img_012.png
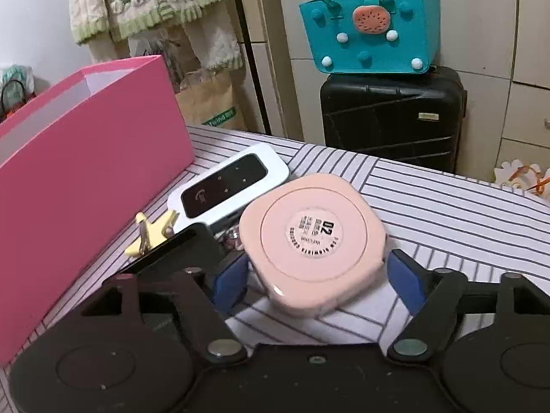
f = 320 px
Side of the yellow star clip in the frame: left.
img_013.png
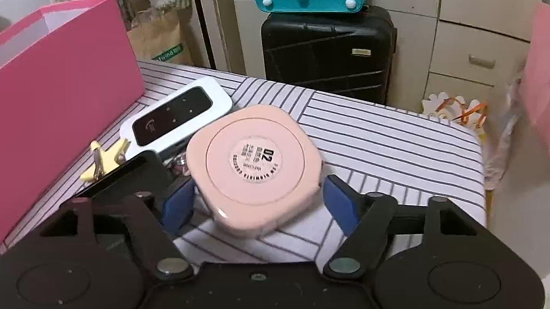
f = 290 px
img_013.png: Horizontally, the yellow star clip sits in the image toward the left.
